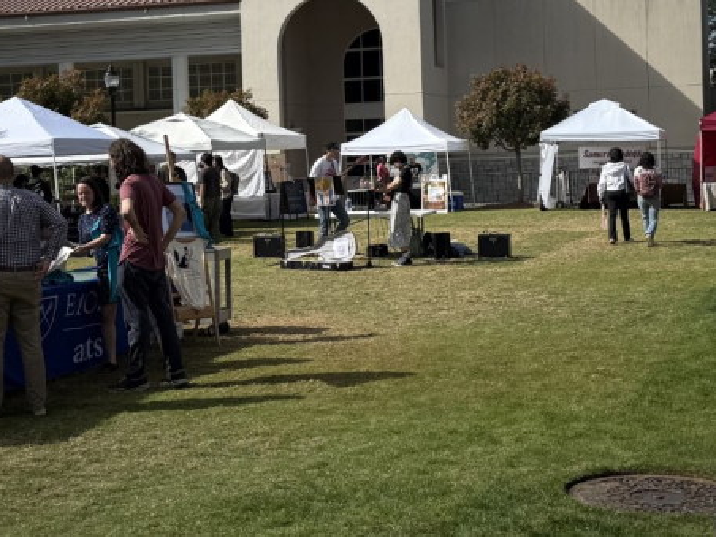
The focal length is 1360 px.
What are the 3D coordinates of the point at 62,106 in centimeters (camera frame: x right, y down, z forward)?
(-908, -497, 4196)

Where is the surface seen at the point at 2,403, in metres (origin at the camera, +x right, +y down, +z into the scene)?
(-2.52, 0.96, 9.69)

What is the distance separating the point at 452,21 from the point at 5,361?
1438 inches

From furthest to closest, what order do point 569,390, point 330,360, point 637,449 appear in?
point 330,360, point 569,390, point 637,449

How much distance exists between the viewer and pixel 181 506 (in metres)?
6.96

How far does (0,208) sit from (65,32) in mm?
38264

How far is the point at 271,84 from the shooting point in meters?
43.5

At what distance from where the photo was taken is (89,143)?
19089mm

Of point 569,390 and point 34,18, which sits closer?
point 569,390

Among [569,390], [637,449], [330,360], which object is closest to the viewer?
[637,449]

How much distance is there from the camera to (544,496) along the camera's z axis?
22.5 feet

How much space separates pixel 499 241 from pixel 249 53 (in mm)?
24954

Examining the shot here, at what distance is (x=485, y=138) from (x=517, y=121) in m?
1.08

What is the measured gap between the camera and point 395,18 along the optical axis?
4252 cm

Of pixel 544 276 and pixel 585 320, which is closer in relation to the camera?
pixel 585 320

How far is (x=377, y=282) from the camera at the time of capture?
17701 mm

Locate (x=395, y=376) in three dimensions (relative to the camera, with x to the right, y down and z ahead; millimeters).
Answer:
(292, 845, 10660)

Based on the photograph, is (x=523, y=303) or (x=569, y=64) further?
(x=569, y=64)

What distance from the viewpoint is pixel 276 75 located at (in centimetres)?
4343

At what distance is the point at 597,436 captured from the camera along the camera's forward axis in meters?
8.23

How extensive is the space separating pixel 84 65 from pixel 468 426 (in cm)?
4105

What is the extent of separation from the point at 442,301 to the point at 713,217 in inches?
593

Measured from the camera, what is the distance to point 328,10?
47.1 m
